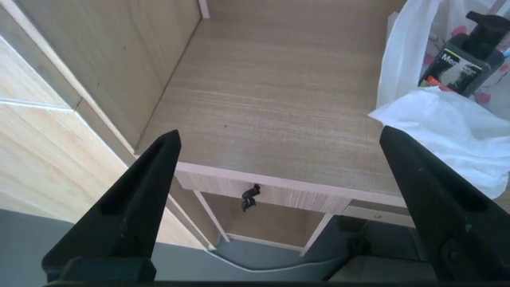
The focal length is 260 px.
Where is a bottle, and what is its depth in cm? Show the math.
Position in the image: (468, 59)
Edge pixels: (448, 41), (492, 74)
Size in pixels = sqrt((492 - 448)**2 + (74 - 41)**2) = 55 px
Actual size ~ 6.4 cm
Depth = focal length * actual size / size in pixels = 260 * 6.4 / 55 = 30.3 cm
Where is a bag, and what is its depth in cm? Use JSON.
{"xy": [457, 127], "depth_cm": 27.4}
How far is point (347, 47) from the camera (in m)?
0.459
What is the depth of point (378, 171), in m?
0.335
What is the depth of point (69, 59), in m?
0.235
